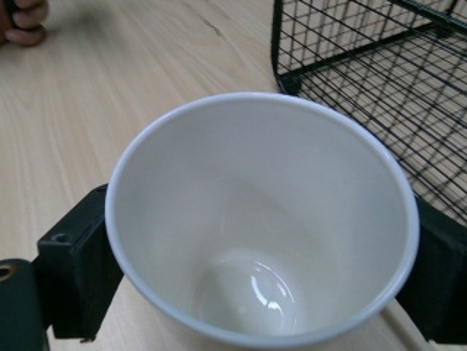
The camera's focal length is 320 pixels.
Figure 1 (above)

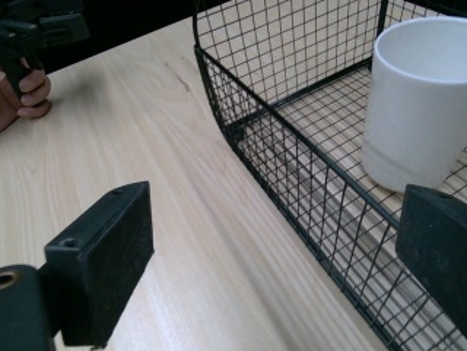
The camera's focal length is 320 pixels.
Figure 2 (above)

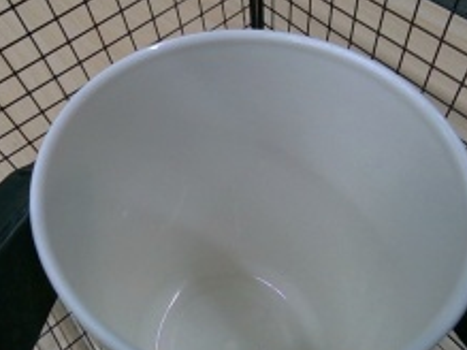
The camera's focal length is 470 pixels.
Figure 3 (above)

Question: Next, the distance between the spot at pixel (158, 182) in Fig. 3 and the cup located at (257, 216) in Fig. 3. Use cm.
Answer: Straight line: 3.1 centimetres.

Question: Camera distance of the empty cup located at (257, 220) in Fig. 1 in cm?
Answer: Looks like 11.8 centimetres.

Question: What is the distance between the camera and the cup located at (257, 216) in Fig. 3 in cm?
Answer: I'd estimate 11.9 centimetres.

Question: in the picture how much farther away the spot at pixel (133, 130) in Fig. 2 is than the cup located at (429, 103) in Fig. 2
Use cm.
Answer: The spot at pixel (133, 130) in Fig. 2 is 19.2 centimetres farther back.

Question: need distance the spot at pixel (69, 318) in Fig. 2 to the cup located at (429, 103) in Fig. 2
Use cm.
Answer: My estimate is 18.9 centimetres.

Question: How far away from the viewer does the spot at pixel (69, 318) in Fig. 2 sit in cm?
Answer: Around 6.5 centimetres.

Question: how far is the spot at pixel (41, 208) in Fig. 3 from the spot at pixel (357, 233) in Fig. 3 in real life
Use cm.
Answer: Roughly 6.2 centimetres.

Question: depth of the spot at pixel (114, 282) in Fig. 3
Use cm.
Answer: The spot at pixel (114, 282) in Fig. 3 sits about 9.3 centimetres away.

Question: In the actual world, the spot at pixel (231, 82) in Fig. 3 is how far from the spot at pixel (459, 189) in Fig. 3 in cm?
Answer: roughly 4.4 centimetres

